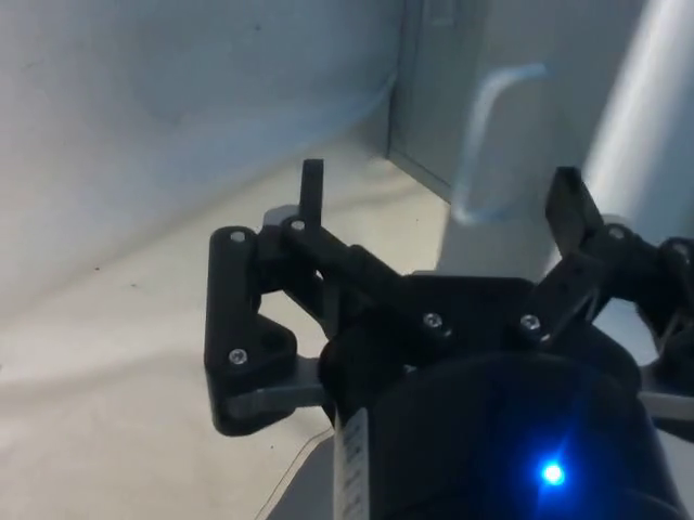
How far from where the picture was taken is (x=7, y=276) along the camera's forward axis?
462 mm

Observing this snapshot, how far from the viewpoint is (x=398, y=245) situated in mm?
693

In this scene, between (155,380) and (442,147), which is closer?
(442,147)

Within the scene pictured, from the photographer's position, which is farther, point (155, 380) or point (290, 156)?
point (155, 380)

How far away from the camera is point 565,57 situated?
1.377 feet

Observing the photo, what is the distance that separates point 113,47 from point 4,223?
0.451 ft

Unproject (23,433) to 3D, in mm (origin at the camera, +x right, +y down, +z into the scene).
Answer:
(-267, 133, 545)

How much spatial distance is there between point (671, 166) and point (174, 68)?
0.324 metres

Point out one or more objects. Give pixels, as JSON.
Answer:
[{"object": "handle", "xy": [475, 139]}]

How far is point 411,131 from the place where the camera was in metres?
0.579

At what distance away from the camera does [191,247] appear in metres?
0.540

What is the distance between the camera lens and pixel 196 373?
2.050 feet

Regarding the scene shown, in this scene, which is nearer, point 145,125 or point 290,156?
point 145,125

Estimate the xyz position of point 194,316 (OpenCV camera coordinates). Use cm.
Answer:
(-13.7, 4.0, 58.3)

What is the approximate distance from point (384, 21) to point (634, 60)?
216mm

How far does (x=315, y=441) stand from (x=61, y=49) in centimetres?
54.1

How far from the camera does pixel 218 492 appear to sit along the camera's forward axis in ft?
2.469

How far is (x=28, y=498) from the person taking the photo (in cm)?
59.0
